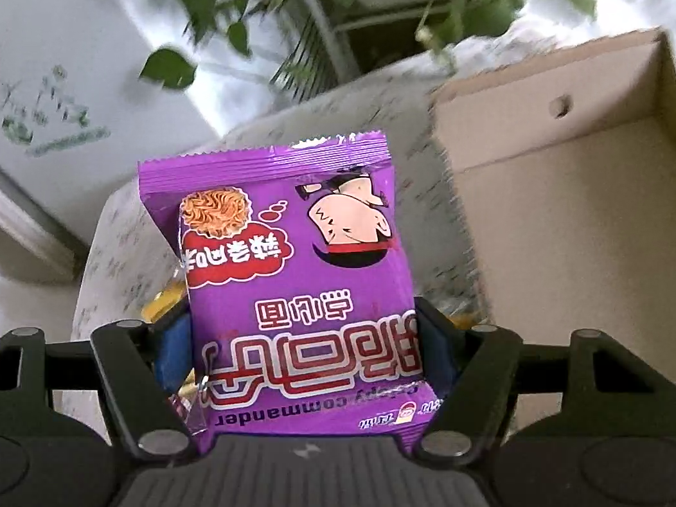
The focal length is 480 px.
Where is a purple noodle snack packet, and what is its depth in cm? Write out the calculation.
Pixel: (294, 268)
Edges: (190, 321), (410, 276)
Span in pixels = √((410 − 190)² + (321 − 276)²) = 225 px
Actual span ≈ 5.9 cm
Depth = focal length × actual span / span in pixels = 480 × 5.9 / 225 = 12.6 cm
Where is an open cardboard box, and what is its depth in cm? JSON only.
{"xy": [610, 242], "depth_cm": 26.8}
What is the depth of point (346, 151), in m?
0.143
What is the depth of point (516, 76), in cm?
29.0
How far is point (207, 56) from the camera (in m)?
0.522
